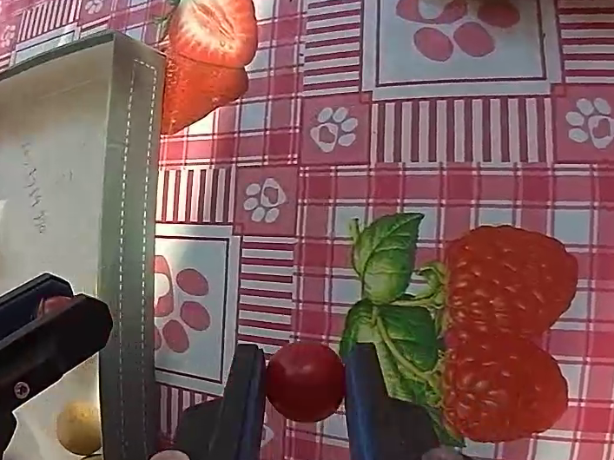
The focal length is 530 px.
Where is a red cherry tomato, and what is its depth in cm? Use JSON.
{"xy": [302, 372], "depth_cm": 12.0}
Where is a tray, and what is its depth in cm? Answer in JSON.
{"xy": [36, 161], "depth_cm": 28.3}
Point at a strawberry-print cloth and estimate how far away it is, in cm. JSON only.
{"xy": [553, 118], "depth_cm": 17.1}
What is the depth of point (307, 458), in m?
0.201
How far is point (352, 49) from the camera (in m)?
0.208
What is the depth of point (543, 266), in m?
0.169
